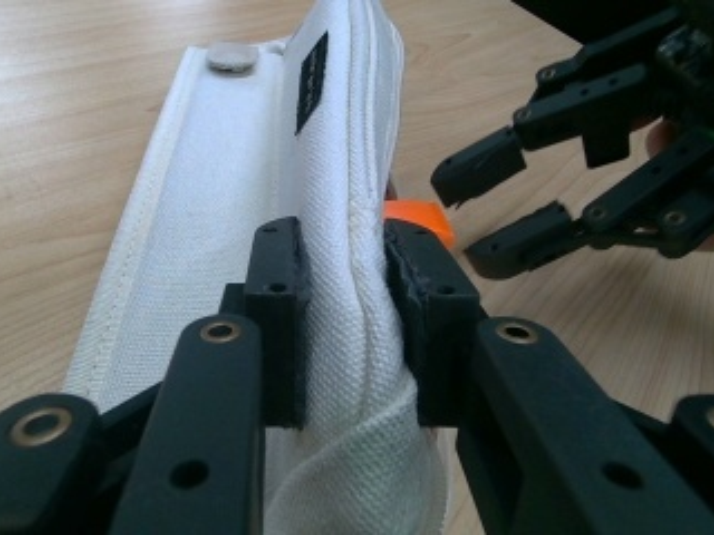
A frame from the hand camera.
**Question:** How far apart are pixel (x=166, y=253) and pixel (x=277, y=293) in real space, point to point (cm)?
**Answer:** Around 12.0 cm, point to point.

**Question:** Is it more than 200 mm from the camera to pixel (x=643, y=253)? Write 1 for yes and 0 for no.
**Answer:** 1

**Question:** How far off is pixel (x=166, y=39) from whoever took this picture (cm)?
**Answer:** It's roughly 29.1 cm from the lens.

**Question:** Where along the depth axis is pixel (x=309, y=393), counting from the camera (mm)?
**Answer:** The depth is 88 mm.

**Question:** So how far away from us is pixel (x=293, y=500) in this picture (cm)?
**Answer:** It's about 8.6 cm away.

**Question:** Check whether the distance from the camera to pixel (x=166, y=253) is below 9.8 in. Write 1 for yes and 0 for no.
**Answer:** 1

